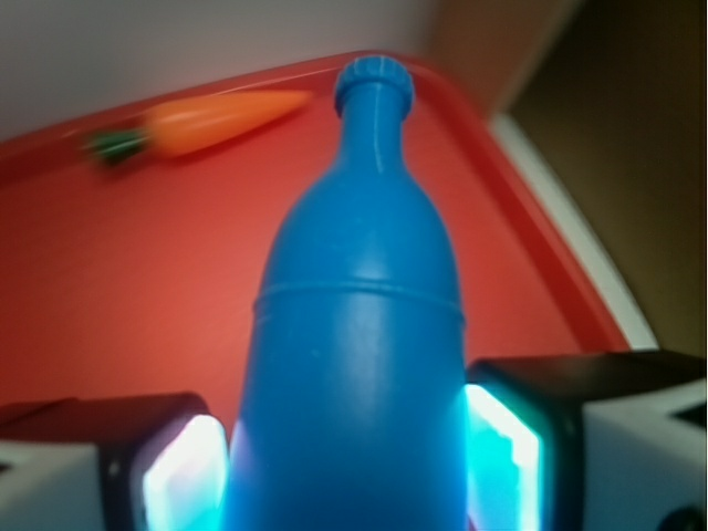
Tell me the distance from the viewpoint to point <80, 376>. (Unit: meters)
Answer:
About 0.168 m.
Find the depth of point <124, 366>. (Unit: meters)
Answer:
About 0.171 m.
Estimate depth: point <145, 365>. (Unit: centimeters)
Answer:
About 17.2 cm.
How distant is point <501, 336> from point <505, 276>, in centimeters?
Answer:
About 3.6 cm.
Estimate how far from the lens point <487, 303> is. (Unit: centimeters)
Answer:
About 20.2 cm.
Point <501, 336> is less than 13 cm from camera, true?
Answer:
No.
